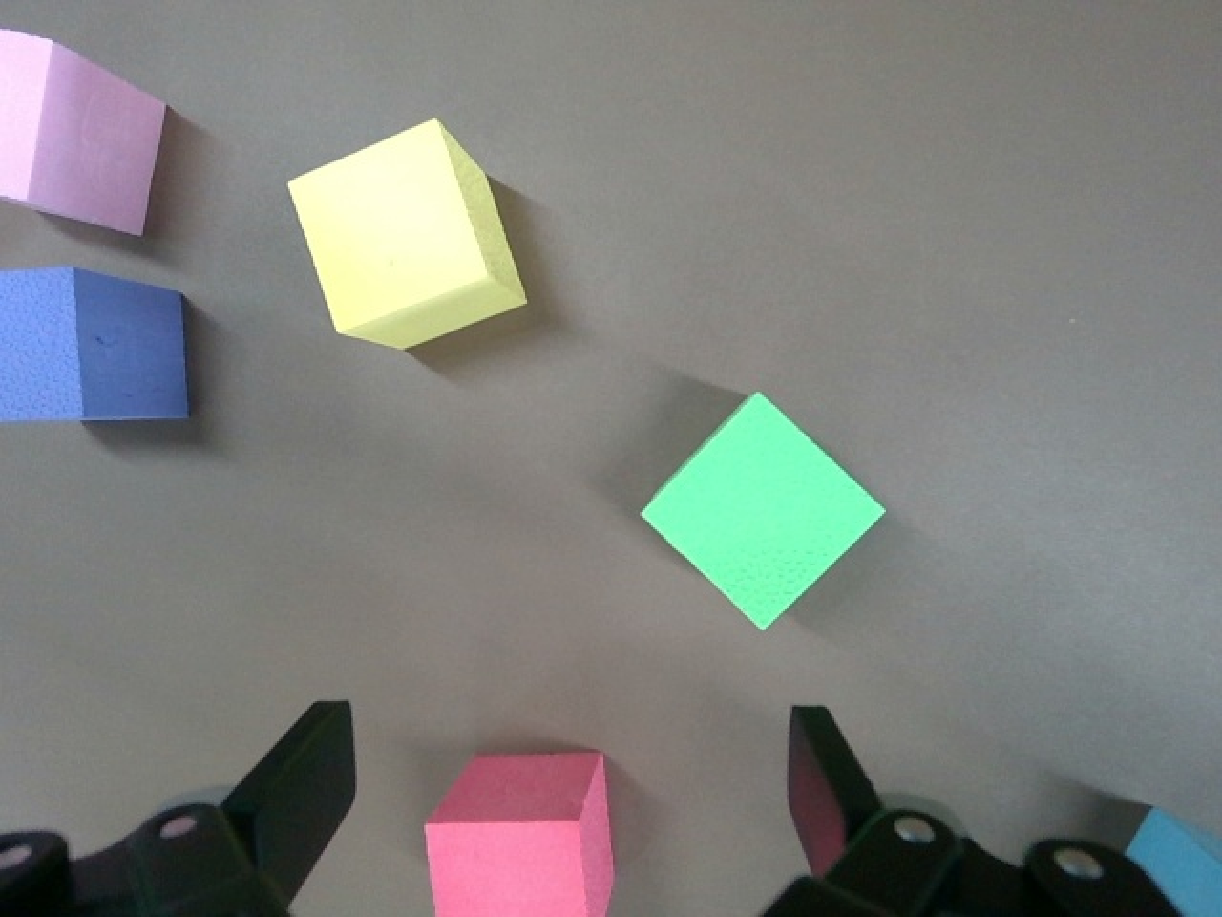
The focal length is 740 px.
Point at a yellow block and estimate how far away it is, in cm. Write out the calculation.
Pixel: (401, 220)
Opposite edges: (375, 143), (439, 335)
Span in pixels = √((439 - 375)² + (335 - 143)²) = 202 px
Actual span ≈ 7.9 cm
Distance from the camera = focal length · actual span / span in pixels = 740 · 7.9 / 202 = 28.9 cm
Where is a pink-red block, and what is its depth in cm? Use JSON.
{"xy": [520, 831], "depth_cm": 28.1}
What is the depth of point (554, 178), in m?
0.322
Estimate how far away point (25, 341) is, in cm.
29.3
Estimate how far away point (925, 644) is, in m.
0.314
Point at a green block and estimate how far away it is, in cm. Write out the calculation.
Pixel: (760, 511)
Opposite edges: (698, 451), (824, 571)
Span in pixels = √((824 - 698)² + (571 - 451)²) = 174 px
Actual span ≈ 6.0 cm
Distance from the camera = focal length · actual span / span in pixels = 740 · 6.0 / 174 = 25.5 cm
